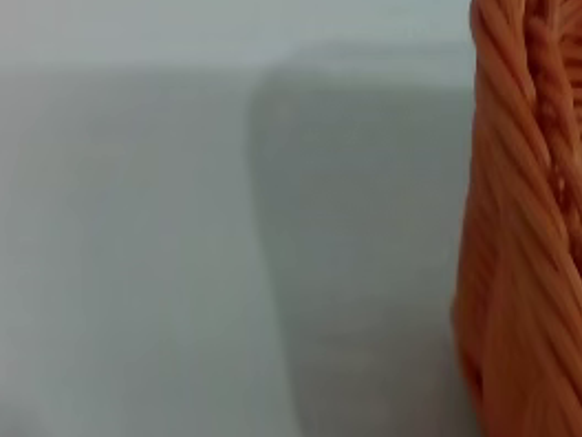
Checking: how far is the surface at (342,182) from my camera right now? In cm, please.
33.8 cm
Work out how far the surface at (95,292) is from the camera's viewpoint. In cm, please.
29.9 cm
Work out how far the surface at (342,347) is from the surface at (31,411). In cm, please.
7.3 cm
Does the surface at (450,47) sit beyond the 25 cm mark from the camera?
yes
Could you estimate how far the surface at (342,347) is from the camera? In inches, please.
12.3 in
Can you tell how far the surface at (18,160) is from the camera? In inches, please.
12.2 in
